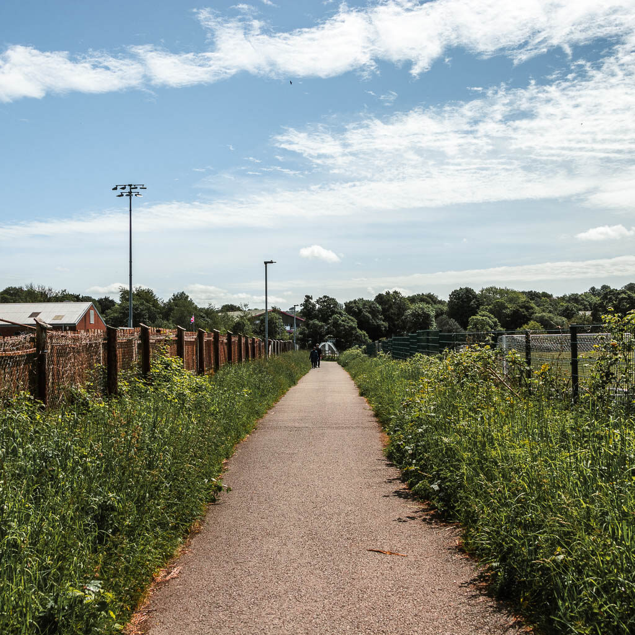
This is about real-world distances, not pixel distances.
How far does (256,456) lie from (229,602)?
15.6 ft

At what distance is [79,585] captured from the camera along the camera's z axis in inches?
132

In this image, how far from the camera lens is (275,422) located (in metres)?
12.2

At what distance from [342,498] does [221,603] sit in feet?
8.32

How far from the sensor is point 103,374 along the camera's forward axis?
9242 mm

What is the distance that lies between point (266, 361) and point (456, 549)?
2169 centimetres

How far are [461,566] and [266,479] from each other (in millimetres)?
3140

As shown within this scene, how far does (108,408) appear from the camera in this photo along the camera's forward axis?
7.36 m

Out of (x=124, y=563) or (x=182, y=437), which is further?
(x=182, y=437)

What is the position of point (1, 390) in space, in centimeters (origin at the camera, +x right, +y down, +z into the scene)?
(-315, 73, 630)

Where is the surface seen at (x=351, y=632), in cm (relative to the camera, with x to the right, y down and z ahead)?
(18, 169, 340)

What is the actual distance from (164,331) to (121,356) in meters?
3.29

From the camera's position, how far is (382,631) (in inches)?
134

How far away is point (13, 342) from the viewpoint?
21.7 feet

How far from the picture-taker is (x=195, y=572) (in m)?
4.36

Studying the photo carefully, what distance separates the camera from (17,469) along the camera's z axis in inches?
180

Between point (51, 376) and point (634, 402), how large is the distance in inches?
252

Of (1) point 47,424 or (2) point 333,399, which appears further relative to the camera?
(2) point 333,399

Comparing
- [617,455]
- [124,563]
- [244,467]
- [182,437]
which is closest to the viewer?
[124,563]

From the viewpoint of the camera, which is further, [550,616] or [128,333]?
[128,333]

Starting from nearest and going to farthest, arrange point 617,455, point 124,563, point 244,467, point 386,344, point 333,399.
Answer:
point 124,563
point 617,455
point 244,467
point 333,399
point 386,344

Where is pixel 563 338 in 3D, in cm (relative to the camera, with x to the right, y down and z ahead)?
(350, 30, 899)

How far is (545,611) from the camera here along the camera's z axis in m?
3.50
